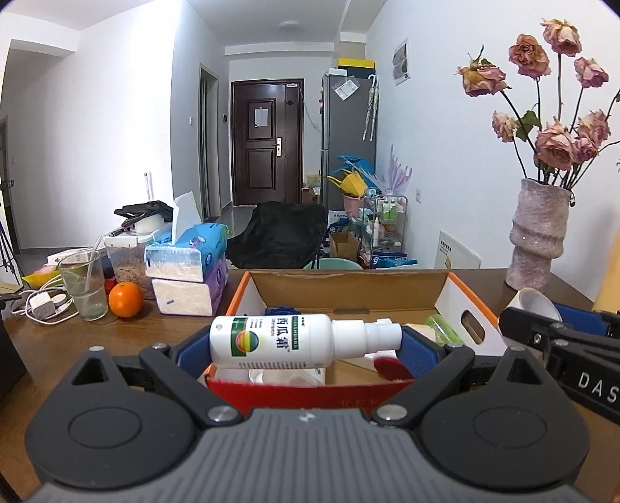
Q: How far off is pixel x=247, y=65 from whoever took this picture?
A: I'd estimate 3.81 metres.
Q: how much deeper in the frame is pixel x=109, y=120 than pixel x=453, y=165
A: My estimate is 0.82 metres.
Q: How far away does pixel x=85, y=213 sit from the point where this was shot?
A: I'd say 2.48 metres.
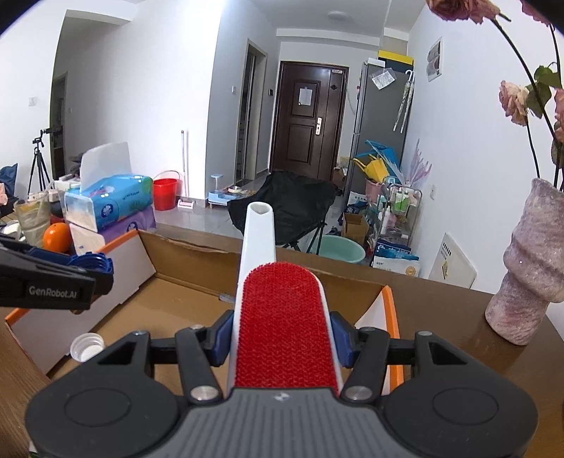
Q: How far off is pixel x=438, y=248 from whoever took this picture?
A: I'd estimate 1.25 metres.
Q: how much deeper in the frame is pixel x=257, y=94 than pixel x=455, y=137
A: My estimate is 2.26 metres.
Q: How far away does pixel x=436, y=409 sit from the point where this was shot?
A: I'd say 0.04 metres.
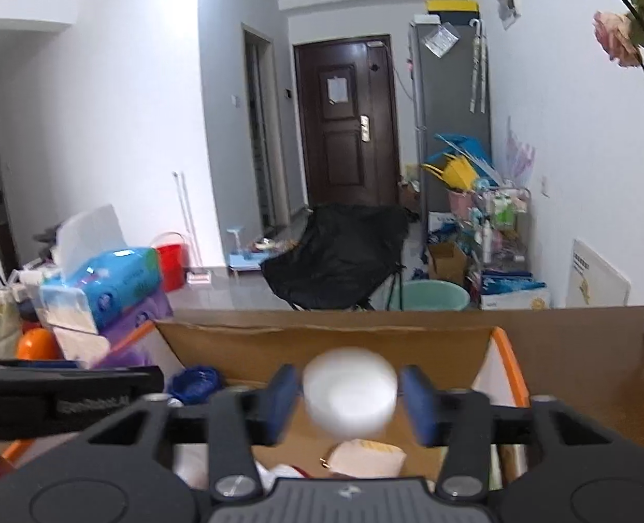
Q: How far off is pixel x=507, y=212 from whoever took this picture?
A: I'd estimate 1.66 metres.
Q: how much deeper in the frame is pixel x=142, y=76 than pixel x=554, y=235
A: My estimate is 1.06 metres.
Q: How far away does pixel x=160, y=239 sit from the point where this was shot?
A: I'd say 2.89 metres.
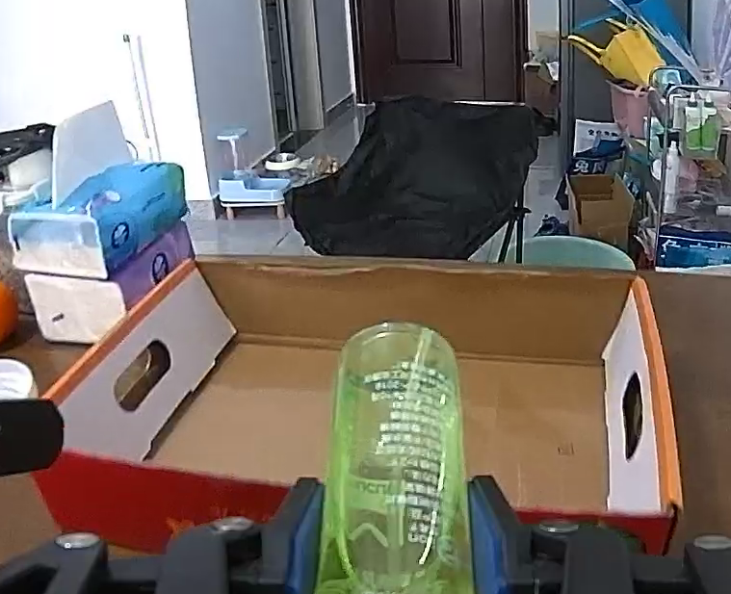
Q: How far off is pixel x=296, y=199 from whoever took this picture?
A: I'd estimate 1.71 metres.
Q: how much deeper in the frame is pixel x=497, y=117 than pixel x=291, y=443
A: My estimate is 1.27 metres.
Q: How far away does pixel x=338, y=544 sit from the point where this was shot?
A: I'd say 0.12 metres.
